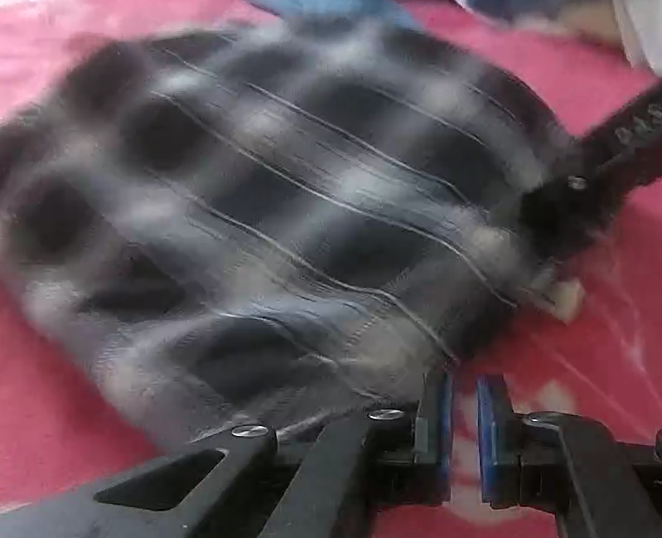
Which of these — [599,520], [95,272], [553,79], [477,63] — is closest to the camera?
[599,520]

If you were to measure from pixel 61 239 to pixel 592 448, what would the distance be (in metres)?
0.214

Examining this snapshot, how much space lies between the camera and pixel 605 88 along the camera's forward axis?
1.328 feet

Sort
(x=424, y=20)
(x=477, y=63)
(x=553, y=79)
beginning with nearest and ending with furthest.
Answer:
(x=477, y=63), (x=553, y=79), (x=424, y=20)

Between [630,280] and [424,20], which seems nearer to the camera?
[630,280]

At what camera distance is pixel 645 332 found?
22.4cm

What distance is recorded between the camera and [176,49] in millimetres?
309

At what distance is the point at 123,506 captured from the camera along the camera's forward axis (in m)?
0.075

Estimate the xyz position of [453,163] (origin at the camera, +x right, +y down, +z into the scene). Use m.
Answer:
(0.050, -0.044, 0.250)

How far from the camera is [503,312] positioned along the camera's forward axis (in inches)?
8.44

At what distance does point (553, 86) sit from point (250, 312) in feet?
1.008

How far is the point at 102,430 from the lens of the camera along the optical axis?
0.202 meters

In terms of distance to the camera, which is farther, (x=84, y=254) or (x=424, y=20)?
(x=424, y=20)

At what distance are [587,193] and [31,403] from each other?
22.6 centimetres

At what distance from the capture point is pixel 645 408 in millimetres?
197

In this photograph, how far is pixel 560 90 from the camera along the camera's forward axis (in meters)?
0.396

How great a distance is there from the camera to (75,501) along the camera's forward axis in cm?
7.5

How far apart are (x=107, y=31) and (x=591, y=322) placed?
0.456 m

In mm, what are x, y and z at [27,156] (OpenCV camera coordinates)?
(-140, -48, 254)

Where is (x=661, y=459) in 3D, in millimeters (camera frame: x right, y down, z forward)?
(50, 31, 83)

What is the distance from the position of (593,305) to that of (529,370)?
4.8 centimetres

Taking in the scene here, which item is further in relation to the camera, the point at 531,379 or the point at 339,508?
the point at 531,379

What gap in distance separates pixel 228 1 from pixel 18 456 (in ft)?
1.492
